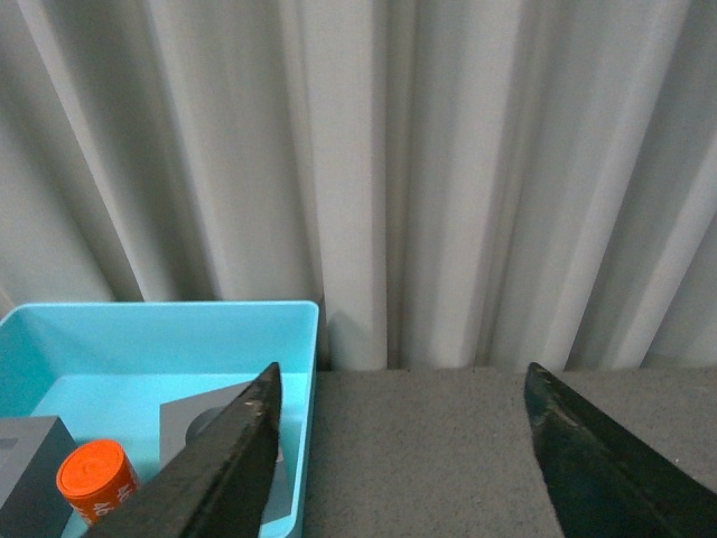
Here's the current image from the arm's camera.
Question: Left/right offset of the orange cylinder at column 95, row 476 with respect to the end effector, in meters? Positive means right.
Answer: -0.200

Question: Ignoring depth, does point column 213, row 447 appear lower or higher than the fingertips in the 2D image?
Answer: lower

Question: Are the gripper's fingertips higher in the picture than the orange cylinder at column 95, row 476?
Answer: yes

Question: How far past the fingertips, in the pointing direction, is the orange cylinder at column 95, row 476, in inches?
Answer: 5.0

